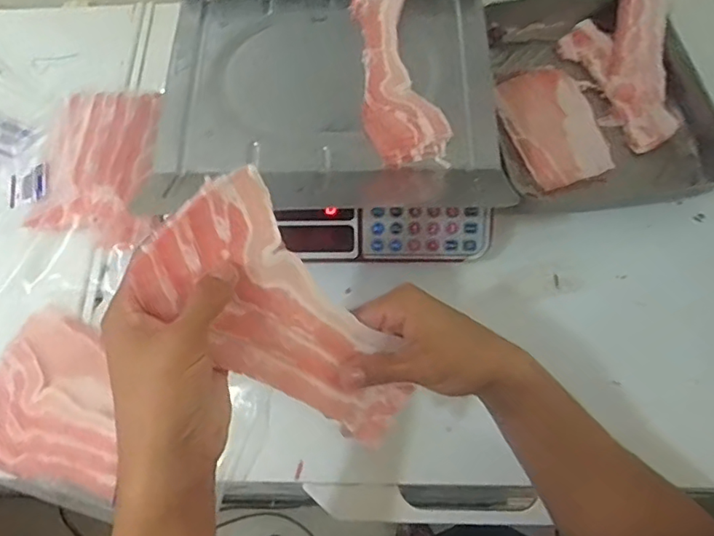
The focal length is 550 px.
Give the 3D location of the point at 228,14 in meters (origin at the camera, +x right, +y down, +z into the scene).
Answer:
(-0.149, -0.293, 0.629)

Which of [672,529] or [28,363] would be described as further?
[28,363]

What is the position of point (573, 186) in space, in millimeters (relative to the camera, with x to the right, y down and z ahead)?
(244, -93, 640)

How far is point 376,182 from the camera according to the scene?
549 millimetres

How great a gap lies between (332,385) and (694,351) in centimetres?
41.6

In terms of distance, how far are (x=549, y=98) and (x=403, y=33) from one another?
202mm

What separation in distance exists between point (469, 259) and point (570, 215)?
14.5cm

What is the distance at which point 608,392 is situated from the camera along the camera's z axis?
560 mm

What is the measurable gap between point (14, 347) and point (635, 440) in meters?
0.643

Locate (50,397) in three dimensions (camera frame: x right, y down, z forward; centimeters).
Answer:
(-31.6, 13.3, 55.1)

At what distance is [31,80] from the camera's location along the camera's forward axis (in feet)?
2.372

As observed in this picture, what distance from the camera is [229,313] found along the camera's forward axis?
0.353 meters

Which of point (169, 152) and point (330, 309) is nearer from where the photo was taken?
point (330, 309)

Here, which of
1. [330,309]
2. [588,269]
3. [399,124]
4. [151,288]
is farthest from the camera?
[588,269]

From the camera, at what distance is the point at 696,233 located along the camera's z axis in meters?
0.626

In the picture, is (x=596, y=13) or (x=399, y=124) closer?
(x=399, y=124)

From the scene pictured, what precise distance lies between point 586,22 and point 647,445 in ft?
1.663

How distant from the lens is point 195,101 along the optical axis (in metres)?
0.571

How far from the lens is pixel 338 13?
632mm

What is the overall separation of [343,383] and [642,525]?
0.776ft

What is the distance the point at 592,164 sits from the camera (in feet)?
2.119

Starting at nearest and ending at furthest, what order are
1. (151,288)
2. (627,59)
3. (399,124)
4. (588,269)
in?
(151,288) → (399,124) → (588,269) → (627,59)

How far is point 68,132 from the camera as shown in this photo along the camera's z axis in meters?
0.654
